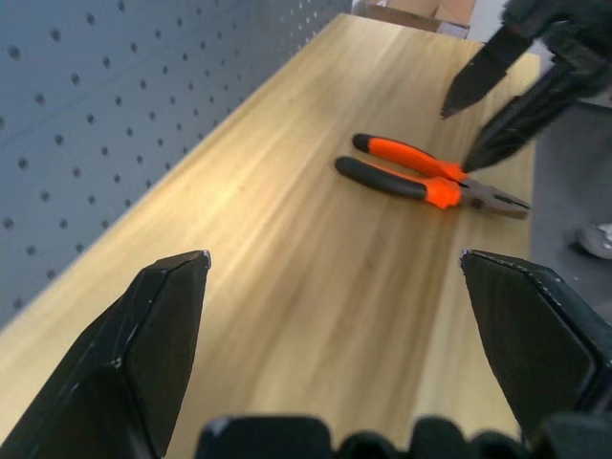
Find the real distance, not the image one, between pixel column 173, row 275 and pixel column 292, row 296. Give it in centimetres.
Roughly 18.5 cm.
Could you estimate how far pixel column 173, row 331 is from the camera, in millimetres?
Roughly 77 mm.
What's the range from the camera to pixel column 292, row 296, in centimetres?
Roughly 26.1 cm.
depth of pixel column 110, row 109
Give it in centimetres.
Roughly 26.1 cm.
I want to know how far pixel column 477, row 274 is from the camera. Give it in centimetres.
Roughly 9.9 cm.
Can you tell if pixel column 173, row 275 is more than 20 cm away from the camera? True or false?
False.
